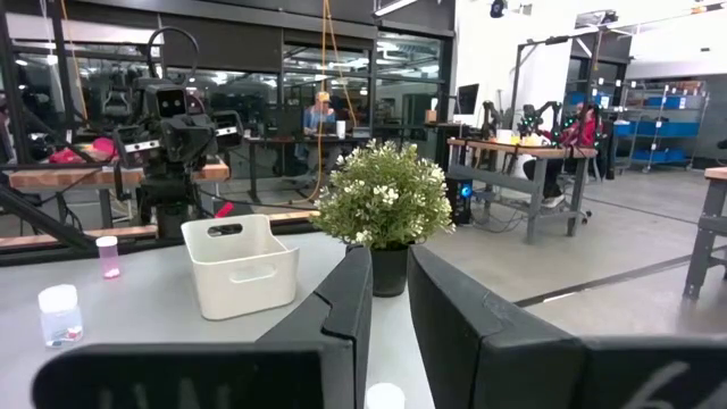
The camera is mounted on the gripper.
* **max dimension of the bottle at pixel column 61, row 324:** 0.065 m.
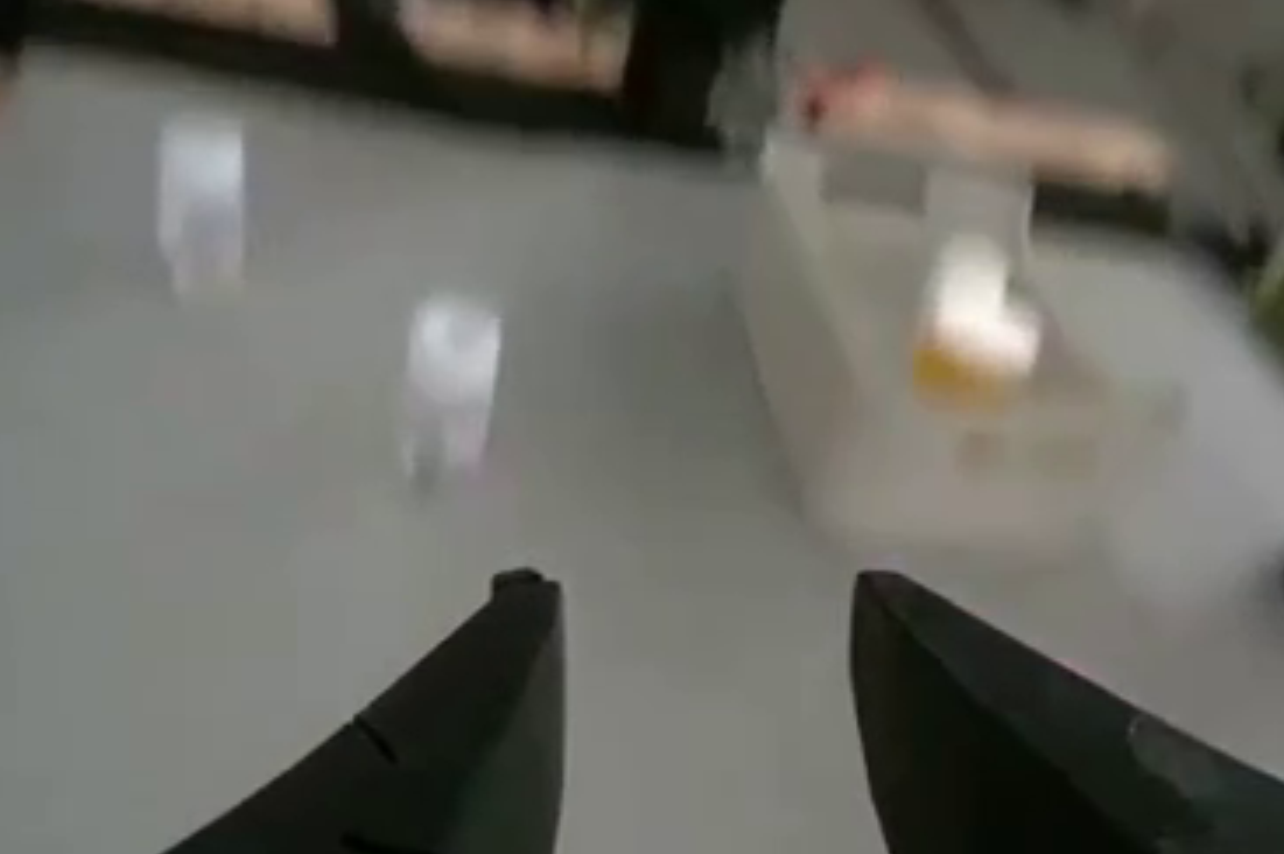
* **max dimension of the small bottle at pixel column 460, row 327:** 0.067 m.
